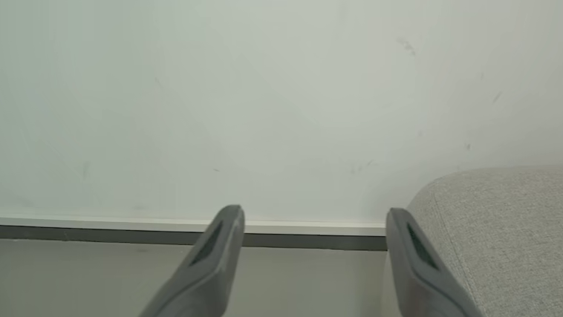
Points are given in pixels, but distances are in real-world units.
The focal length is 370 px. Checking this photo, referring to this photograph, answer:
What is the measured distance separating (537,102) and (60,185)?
37.94 inches

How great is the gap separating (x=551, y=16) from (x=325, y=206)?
1.662 feet

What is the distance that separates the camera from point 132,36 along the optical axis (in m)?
0.66

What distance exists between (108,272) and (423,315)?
2.813ft

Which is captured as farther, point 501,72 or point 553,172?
point 501,72

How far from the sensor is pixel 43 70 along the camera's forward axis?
0.71m

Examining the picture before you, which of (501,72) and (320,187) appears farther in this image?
(320,187)

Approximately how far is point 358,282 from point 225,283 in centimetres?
68.1

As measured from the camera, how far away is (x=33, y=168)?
821mm

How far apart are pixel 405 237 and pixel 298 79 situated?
576mm

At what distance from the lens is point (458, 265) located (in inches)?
11.96

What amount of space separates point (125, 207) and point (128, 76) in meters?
0.30

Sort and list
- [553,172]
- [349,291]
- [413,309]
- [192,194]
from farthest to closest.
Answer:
[192,194]
[349,291]
[553,172]
[413,309]

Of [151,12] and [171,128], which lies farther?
[171,128]

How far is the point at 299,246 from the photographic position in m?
0.81

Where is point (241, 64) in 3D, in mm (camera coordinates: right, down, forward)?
(-68, -159, 648)

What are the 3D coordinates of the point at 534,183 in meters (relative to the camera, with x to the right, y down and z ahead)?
(0.267, 0.025, 0.355)

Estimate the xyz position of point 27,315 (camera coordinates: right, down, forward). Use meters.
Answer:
(-0.489, 0.303, 0.708)

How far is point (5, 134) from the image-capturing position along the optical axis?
2.590 feet

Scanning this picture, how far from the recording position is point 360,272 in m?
0.74

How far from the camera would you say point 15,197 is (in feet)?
2.85

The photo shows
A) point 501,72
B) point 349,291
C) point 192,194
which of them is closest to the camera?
point 501,72

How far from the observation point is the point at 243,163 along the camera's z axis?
2.422 ft
